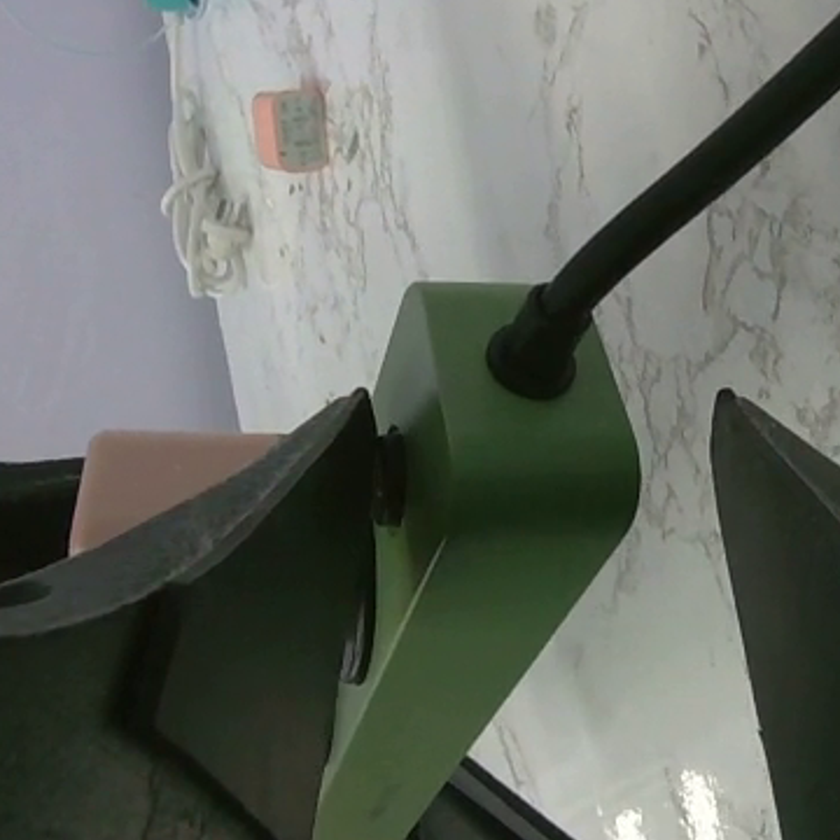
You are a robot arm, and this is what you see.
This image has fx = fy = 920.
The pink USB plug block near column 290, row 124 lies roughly 35.4 cm from the fingertips.
